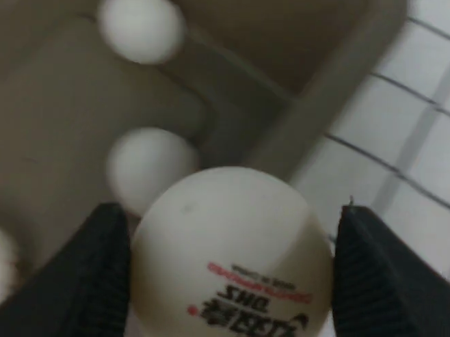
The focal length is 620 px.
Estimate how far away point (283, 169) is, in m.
0.207
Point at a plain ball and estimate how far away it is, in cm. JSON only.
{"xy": [139, 16], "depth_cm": 31.4}
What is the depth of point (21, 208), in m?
0.286
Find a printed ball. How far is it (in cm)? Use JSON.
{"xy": [231, 249], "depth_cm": 10.5}
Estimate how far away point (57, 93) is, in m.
0.319
